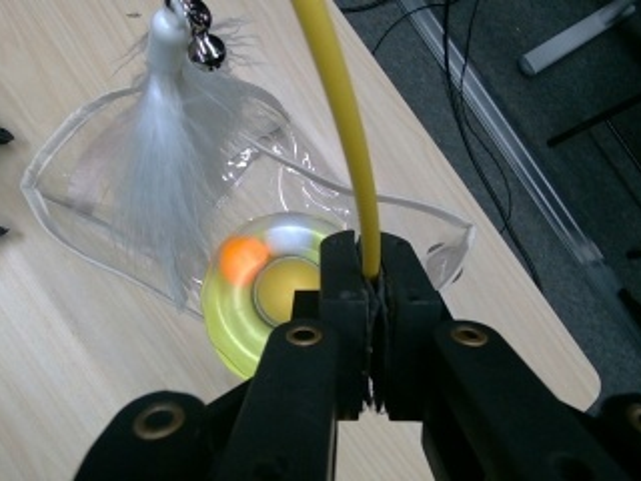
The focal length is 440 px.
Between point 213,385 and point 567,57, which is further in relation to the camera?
point 567,57

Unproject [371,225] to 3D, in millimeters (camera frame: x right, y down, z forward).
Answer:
(10, -3, 85)

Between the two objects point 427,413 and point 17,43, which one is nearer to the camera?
point 427,413

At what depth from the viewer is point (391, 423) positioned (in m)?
0.478

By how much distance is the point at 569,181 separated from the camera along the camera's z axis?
4.287 ft

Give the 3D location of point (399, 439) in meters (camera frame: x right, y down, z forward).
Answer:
(0.087, 0.219, 0.477)

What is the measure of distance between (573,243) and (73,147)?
1305mm

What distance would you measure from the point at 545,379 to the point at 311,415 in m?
0.562

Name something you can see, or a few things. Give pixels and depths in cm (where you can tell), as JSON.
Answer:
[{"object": "disc", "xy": [265, 291]}, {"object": "pouch", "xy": [101, 181], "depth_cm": 38.2}, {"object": "wire", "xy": [353, 141]}]

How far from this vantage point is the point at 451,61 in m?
1.294

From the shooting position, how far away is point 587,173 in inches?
52.06

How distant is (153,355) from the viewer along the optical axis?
442 mm

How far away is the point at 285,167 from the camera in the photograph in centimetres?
50.0

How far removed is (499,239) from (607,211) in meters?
1.017

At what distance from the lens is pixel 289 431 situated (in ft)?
0.173

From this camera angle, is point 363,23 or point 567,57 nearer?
point 363,23

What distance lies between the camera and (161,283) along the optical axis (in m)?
0.454

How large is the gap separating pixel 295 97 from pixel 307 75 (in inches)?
1.30
